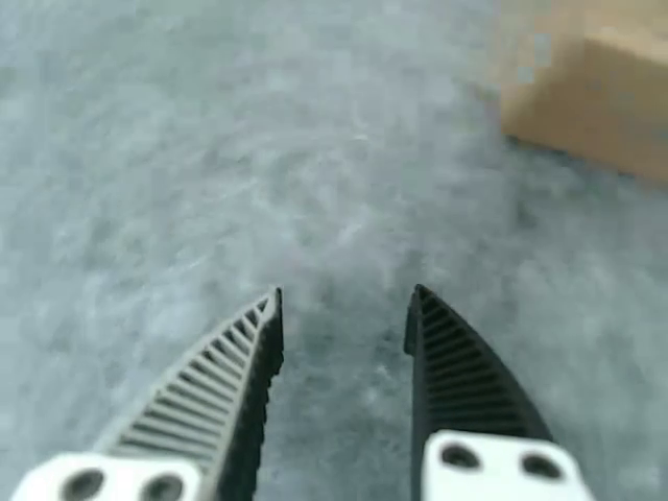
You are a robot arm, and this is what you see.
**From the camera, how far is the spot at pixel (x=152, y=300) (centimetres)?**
15.3 cm

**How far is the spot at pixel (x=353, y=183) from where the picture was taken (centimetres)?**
16.1 cm

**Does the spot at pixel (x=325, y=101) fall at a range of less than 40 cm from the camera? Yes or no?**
yes

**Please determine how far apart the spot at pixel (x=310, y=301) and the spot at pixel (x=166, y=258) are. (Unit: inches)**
2.0 in

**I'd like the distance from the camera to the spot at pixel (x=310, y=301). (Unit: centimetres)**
15.2 cm

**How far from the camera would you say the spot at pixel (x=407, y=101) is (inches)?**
6.6 in

